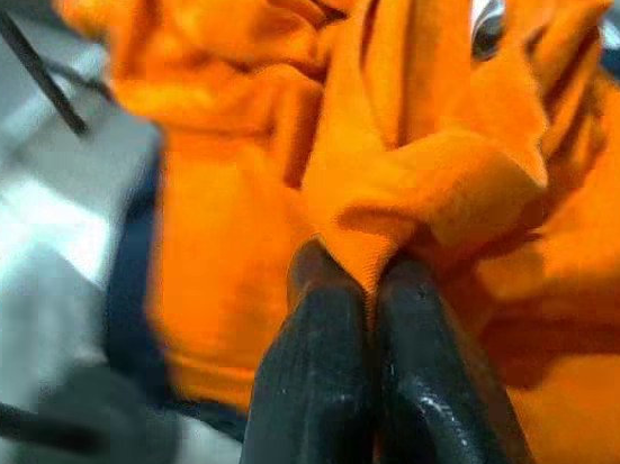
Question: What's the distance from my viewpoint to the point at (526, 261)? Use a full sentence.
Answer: From the viewpoint of this photo, the point at (526, 261) is 0.106 metres away.

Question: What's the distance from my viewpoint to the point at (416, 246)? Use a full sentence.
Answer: From the viewpoint of this photo, the point at (416, 246) is 0.083 metres away.

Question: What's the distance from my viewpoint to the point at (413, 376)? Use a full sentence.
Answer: From the viewpoint of this photo, the point at (413, 376) is 0.060 metres away.

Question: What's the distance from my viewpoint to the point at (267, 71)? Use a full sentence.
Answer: From the viewpoint of this photo, the point at (267, 71) is 0.143 metres away.

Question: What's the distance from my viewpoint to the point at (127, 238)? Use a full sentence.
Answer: From the viewpoint of this photo, the point at (127, 238) is 0.184 metres away.

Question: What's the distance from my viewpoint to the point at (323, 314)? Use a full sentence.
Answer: From the viewpoint of this photo, the point at (323, 314) is 0.068 metres away.

